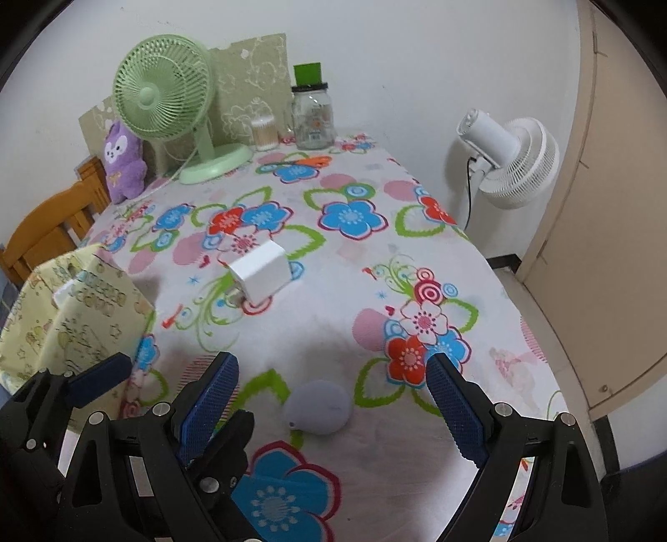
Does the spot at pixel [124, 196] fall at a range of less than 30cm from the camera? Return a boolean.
False
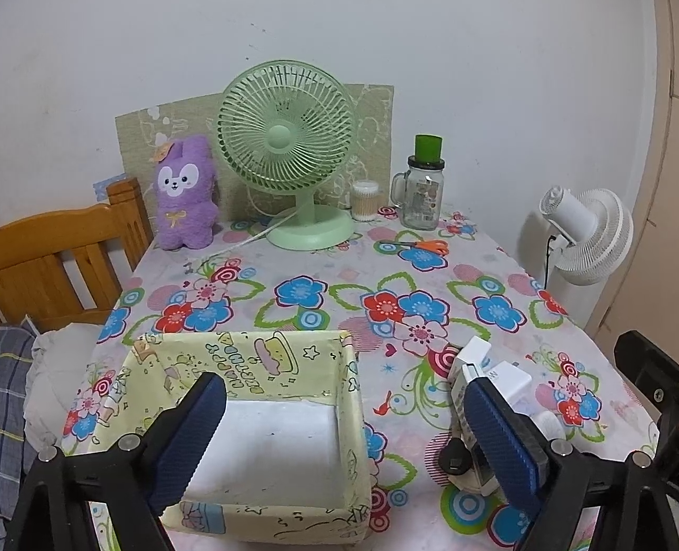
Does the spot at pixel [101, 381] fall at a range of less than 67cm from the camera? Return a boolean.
True
